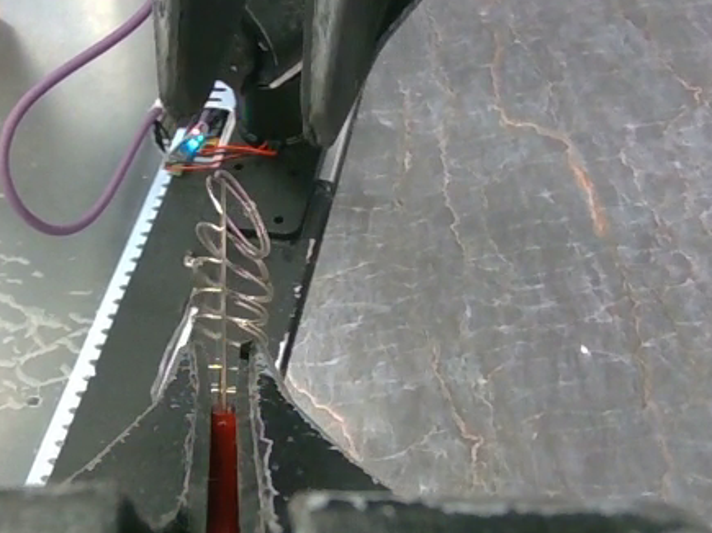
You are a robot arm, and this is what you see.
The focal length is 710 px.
<question>How far back from the lens is point (239, 85)? Measure in cm.</question>
<answer>around 42.9 cm</answer>
<question>What is the distance between the camera and point (581, 412)? Measure in cm.</question>
<answer>around 39.6 cm</answer>
<question>Looking at this photo, what's the depth of point (256, 234)? Measure in cm.</question>
<answer>around 45.6 cm</answer>
<question>please estimate depth for point (339, 327)
Measure in cm.</question>
<answer>around 42.9 cm</answer>
<question>Let me know whether point (38, 59) is farther from the camera than 27 cm.</question>
<answer>yes</answer>
<question>Work out how far point (689, 18) is from the camera's viewpoint. Measure in cm.</question>
<answer>around 54.5 cm</answer>
<question>Tell me how far into the scene point (74, 257) sits, measured from the camera. Measure in cm.</question>
<answer>around 46.5 cm</answer>
